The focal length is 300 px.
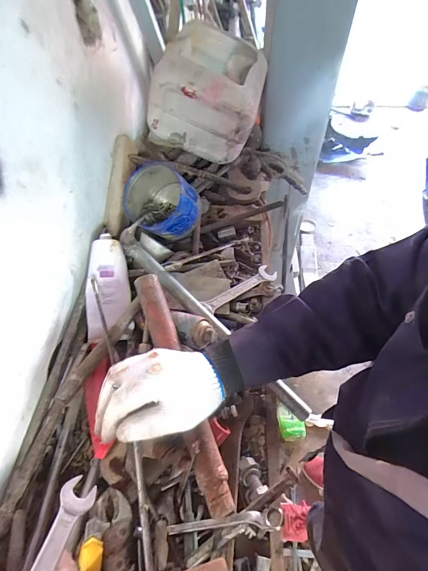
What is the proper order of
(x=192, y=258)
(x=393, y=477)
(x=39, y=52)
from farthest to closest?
1. (x=192, y=258)
2. (x=39, y=52)
3. (x=393, y=477)

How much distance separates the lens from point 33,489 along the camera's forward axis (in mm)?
433

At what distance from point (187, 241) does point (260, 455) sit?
1.455ft

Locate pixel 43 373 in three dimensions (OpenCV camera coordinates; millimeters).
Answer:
(-255, 131, 450)

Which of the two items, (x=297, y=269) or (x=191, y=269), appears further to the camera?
(x=297, y=269)

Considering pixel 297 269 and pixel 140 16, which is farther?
pixel 297 269

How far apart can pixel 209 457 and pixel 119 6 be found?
944 mm

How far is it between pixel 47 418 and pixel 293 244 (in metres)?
1.003

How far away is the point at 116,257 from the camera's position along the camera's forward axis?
0.556 metres

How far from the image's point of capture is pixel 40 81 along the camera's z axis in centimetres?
42.8

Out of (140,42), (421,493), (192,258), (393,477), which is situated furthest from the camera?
(140,42)

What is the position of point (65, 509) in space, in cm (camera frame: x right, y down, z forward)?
(-12.4, 18.7, 25.1)

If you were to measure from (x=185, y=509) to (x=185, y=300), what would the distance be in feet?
1.016

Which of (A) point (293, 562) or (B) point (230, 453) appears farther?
(A) point (293, 562)

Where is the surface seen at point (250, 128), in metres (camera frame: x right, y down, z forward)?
(0.075, -0.325, 0.623)

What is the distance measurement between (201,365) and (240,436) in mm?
175

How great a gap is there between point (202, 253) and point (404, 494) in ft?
1.593

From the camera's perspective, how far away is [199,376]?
34.5cm

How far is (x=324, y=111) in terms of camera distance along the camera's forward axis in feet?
3.032

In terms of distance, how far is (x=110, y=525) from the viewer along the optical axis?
0.369m

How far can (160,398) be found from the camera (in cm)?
32.4

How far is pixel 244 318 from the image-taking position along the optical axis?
0.592 meters

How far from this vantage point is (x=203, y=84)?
0.598m
